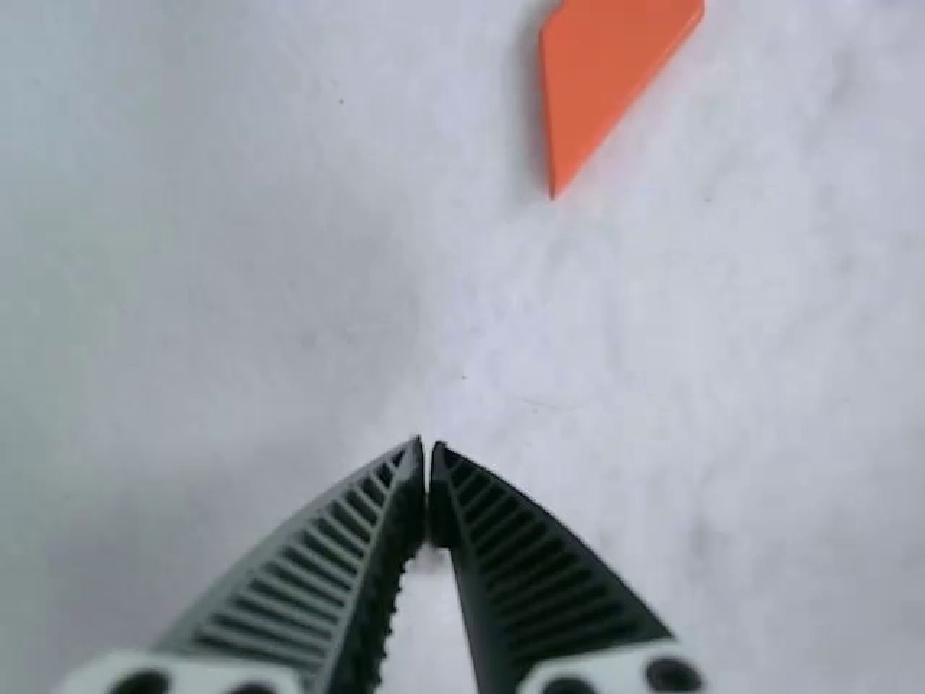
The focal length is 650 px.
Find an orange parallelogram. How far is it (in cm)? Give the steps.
Location: (613, 73)
Edge pixels: (541, 27), (634, 103)
Size in the image = sqrt((634 - 541)^2 + (103 - 27)^2) = 120 px
Physical size: about 2.5 cm
Distance = focal length * physical size / size in the image = 650 * 2.5 / 120 = 13.5 cm
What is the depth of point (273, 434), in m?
0.155
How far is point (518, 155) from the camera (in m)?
0.148
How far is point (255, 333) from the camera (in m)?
0.154
